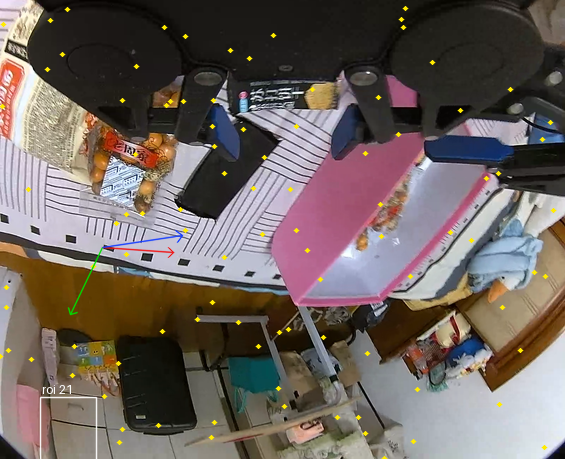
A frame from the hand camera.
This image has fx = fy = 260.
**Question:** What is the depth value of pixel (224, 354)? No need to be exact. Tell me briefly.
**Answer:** The estimated depth of pixel (224, 354) from the camera is 47 inches.

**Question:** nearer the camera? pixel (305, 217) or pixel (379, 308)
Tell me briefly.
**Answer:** Of pixel (305, 217) and pixel (379, 308), the shallower in depth is pixel (305, 217).

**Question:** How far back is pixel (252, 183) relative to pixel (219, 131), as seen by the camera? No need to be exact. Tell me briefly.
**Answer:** Relative to the camera, pixel (252, 183) is deeper than pixel (219, 131) by 8 inches.

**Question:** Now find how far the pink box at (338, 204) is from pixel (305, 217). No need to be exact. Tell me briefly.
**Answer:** The actual distance between pixel (305, 217) and the pink box at (338, 204) is close to 2 inches.

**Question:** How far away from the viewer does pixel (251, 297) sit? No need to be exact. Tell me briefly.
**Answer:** Pixel (251, 297) sits 48 inches from the camera.

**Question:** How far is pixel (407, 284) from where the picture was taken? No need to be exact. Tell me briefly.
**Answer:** The z-distance from the camera to pixel (407, 284) is 28 inches.

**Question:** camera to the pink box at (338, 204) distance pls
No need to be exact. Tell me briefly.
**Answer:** From the viewpoint of this photo, the pink box at (338, 204) is 11 inches away.

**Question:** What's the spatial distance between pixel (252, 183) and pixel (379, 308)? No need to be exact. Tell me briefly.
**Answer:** The vector from pixel (252, 183) to pixel (379, 308) has a length of 42 inches.

